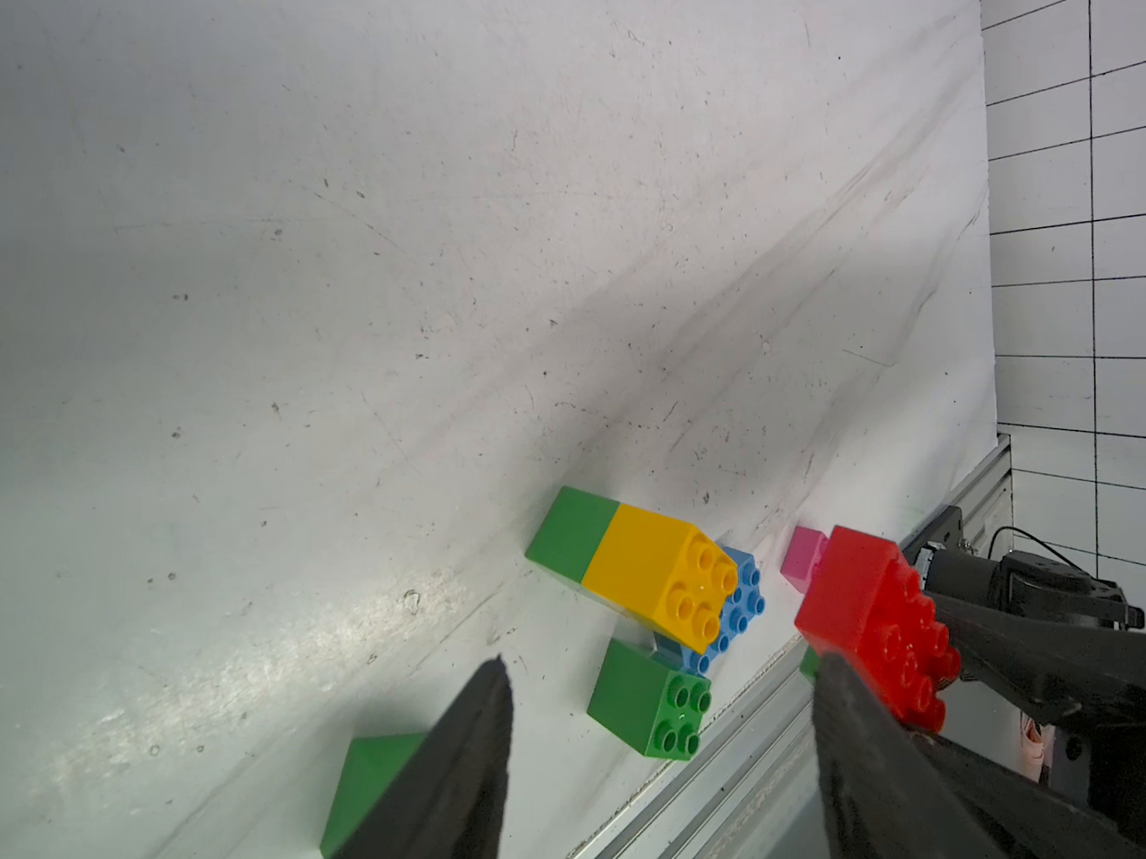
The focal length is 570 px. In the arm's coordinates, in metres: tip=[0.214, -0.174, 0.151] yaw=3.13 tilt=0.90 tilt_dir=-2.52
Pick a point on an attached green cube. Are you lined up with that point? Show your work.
Attached green cube: at (648, 701)
Going straight down, the gripper lands at: (639, 680)
Gap right in the picture ≈ 0.106 m
Gap up in the picture ≈ -0.083 m
Picture right, in the arm's axes = (cos(yaw), sin(yaw)) = (cos(3.13), sin(3.13)) = (-1.000, 0.012)
Picture up, in the arm's axes = (-sin(yaw), cos(yaw)) = (-0.012, -1.000)
Move = gap right · picture right + gap up · picture up = 0.106 · (-1.000, 0.012) + (-0.083) · (-0.012, -1.000) = (-0.105, 0.084) m
Goal = tip + move = (0.214, -0.174) + (-0.105, 0.084) = (0.109, -0.090) m
Distance to move = √((-0.105)² + 0.084²) = 0.134 m
Lined up (within 0.02 m)? 0.134 ≥ 0.02, so no
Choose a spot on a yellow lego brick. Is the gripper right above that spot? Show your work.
Yellow lego brick: at (659, 571)
Going straight down, the gripper lands at: (639, 680)
Gap right in the picture ≈ 0.071 m
Gap up in the picture ≈ -0.014 m, ignoring height (the point only appears above the landing spot because of the viewpoint)
Picture right, in the arm's axes = (cos(yaw), sin(yaw)) = (cos(3.13), sin(3.13)) = (-1.000, 0.012)
Picture up, in the arm's axes = (-sin(yaw), cos(yaw)) = (-0.012, -1.000)
Move = gap right · picture right + gap up · picture up = 0.071 · (-1.000, 0.012) + (-0.014) · (-0.012, -1.000) = (-0.071, 0.015) m
Goal = tip + move = (0.214, -0.174) + (-0.071, 0.015) = (0.143, -0.159) m
Distance to move = √((-0.071)² + 0.015²) = 0.073 m
Lined up (within 0.02 m)? 0.073 ≥ 0.02, so no
